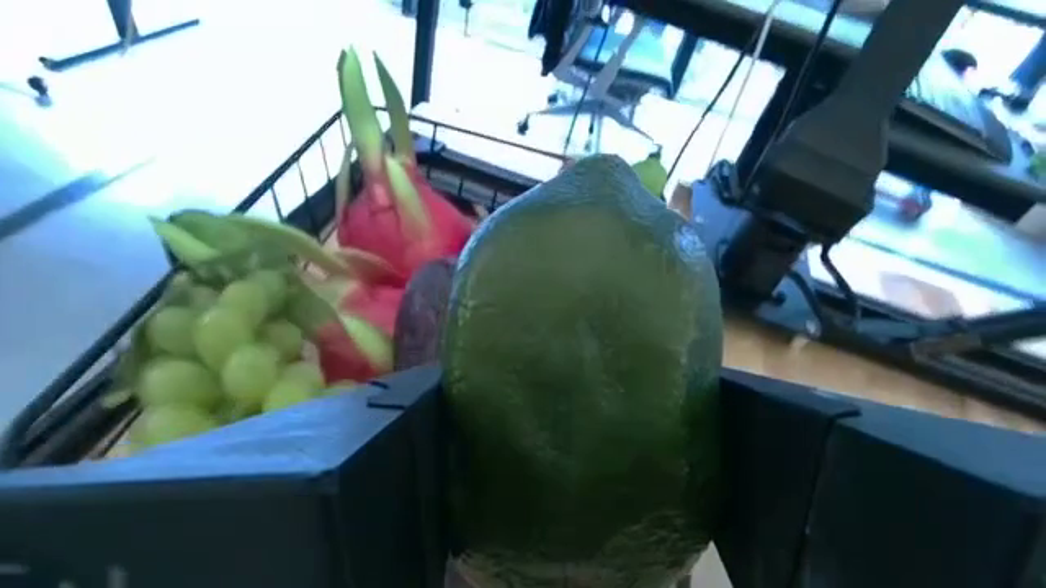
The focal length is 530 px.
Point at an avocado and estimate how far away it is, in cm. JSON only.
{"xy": [582, 350], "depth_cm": 8.3}
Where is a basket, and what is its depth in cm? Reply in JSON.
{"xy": [67, 430], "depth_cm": 28.7}
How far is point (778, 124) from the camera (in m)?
0.735
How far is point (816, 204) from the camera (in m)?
0.396
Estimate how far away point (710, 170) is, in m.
0.598
